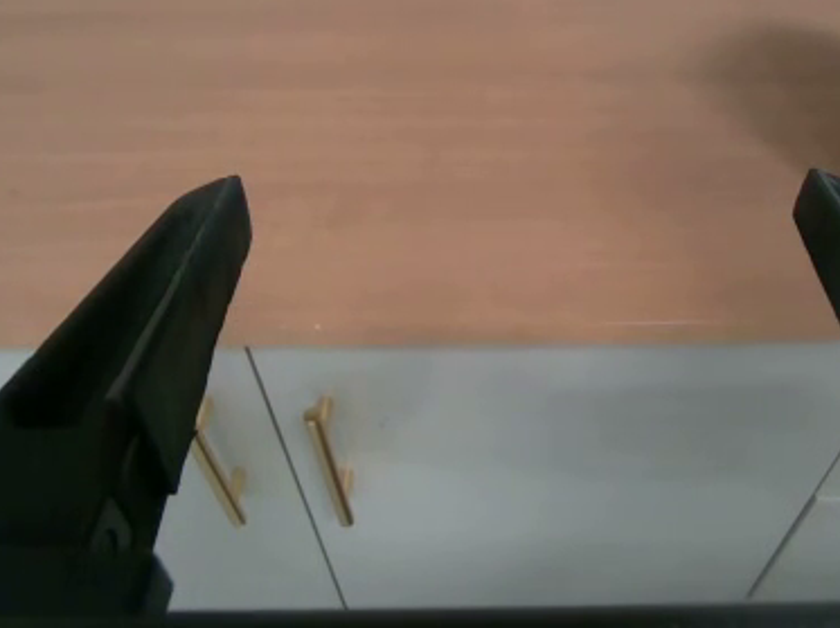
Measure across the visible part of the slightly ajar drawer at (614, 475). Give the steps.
Physical size ≈ 40.4 cm
Endpoints: (301, 478), (821, 474)
Apparent size = √((821 − 301)² + (478 − 474)²) = 520 px
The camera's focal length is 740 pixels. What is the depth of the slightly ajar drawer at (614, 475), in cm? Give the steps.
Depth = focal length × physical size ÷ apparent size = 740 × 40.4 ÷ 520 = 57.5 cm
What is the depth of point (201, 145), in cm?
53.3
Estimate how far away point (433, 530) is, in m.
0.629
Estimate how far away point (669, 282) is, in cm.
43.2
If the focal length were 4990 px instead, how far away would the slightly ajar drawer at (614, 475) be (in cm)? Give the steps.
Depth = focal length × physical size ÷ apparent size = 4990 × 40.4 ÷ 520 = 387.7 cm
